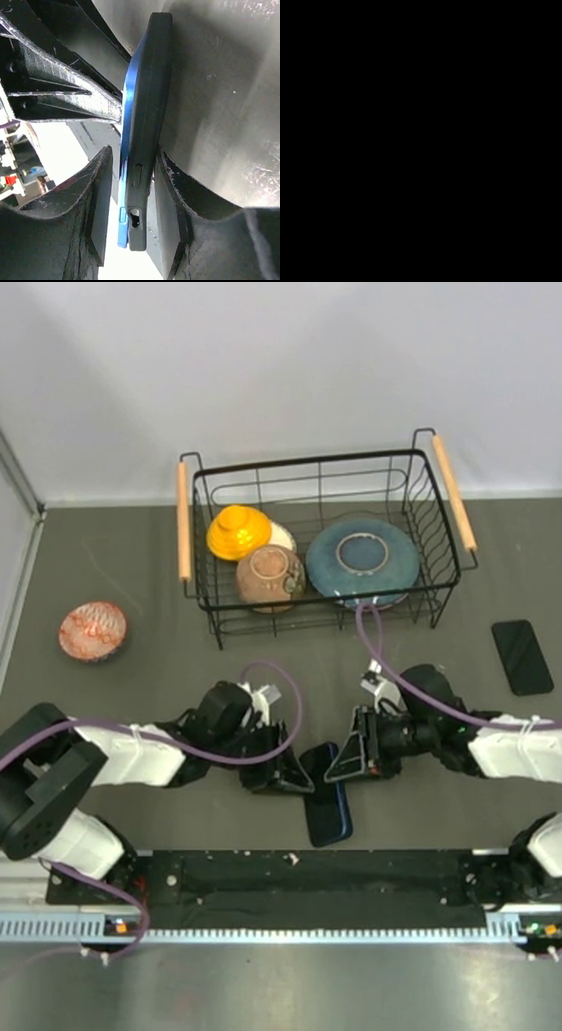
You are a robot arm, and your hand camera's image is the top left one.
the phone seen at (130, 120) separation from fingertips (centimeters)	2.7
